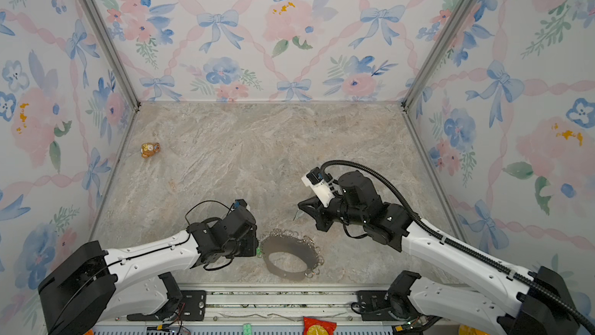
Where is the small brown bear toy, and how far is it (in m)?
(147, 149), 1.036 m
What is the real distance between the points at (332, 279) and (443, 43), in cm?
88.2
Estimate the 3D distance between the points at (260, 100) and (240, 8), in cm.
41.7
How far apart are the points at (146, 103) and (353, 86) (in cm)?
89.8
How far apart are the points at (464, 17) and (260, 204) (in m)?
0.90
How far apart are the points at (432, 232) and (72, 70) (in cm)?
99.8
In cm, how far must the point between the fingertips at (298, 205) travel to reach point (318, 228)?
9.7
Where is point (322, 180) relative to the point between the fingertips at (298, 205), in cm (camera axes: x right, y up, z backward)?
4.2, 8.7, 10.0
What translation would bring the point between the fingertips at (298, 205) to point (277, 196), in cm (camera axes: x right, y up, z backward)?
-4.4, -1.5, -17.9
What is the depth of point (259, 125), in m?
1.16
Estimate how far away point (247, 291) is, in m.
0.79
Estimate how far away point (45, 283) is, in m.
0.45
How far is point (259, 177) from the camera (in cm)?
100.7
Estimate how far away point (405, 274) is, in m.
0.69
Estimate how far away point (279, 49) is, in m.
1.07
